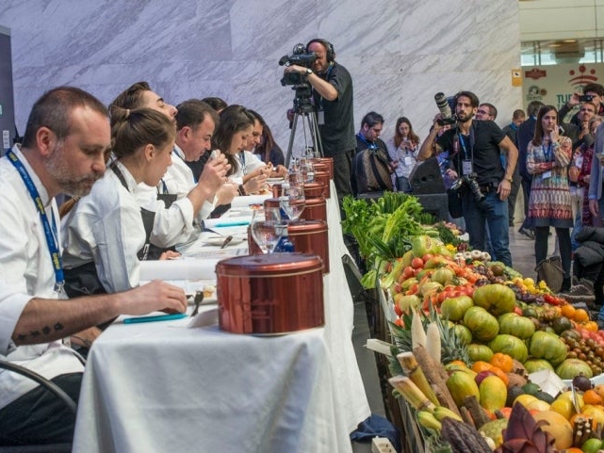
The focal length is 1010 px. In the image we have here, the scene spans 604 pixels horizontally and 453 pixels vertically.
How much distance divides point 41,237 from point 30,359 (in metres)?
0.31

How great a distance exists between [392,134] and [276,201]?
30.6ft

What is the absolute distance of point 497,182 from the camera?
8.05m

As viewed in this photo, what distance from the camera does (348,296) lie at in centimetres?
410

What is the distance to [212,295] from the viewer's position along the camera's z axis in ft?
8.02

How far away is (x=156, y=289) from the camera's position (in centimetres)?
219

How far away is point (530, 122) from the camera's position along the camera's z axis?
1005cm

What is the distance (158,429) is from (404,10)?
1092 cm

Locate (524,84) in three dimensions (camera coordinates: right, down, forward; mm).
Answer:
(3345, -2140, 15158)

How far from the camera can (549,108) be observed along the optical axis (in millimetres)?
8421

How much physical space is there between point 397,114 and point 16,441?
33.8ft

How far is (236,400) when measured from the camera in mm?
2014

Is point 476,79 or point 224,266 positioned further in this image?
point 476,79

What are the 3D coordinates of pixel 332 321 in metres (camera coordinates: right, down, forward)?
(0.08, 0.26, 2.74)

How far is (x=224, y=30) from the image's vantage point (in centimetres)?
1219

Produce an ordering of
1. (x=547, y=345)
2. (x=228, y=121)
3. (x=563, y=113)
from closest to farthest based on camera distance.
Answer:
(x=547, y=345) < (x=228, y=121) < (x=563, y=113)

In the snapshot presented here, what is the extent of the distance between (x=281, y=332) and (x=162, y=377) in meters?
0.27

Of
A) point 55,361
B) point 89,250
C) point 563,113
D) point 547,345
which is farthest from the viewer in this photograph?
point 563,113

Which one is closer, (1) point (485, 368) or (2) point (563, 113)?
(1) point (485, 368)

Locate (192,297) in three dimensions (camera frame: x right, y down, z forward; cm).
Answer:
(-26, 17, 244)

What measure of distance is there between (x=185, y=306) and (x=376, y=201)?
5.72 m

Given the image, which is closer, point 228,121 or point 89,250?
point 89,250

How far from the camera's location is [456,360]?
3213 millimetres
